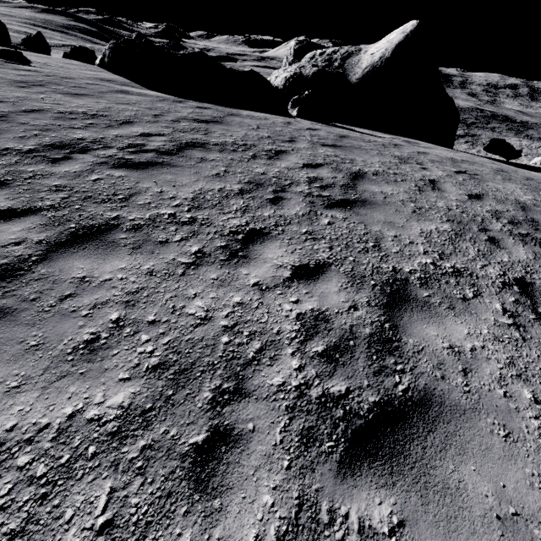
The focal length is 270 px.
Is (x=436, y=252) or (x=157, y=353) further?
(x=436, y=252)

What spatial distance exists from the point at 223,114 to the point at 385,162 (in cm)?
585

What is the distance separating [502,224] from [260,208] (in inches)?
202

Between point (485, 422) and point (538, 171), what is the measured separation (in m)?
17.4

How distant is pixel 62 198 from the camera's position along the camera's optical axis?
4125 millimetres

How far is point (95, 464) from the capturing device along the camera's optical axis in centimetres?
180

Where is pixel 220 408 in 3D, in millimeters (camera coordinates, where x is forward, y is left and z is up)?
(2166, 403, -1107)

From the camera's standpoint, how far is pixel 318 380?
8.05 ft

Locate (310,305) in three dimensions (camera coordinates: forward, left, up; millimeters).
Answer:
(3146, -467, -408)

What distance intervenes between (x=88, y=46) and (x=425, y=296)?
84.5 m

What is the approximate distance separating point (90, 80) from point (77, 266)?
37.2ft

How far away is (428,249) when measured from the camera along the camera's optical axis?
14.7ft

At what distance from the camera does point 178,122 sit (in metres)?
8.02

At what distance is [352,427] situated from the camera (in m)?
2.19

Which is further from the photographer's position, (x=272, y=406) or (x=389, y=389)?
(x=389, y=389)

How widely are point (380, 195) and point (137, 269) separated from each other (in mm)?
5093

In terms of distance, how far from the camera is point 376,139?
10.6m

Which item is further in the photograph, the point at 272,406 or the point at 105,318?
the point at 105,318

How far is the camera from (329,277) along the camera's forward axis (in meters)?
3.57

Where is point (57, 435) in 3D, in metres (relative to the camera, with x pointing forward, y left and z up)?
(1.89, 1.49, -1.15)

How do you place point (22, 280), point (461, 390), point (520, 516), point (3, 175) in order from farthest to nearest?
point (3, 175), point (22, 280), point (461, 390), point (520, 516)

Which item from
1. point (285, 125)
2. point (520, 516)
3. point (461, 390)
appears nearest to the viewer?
point (520, 516)

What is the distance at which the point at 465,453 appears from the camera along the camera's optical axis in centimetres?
215
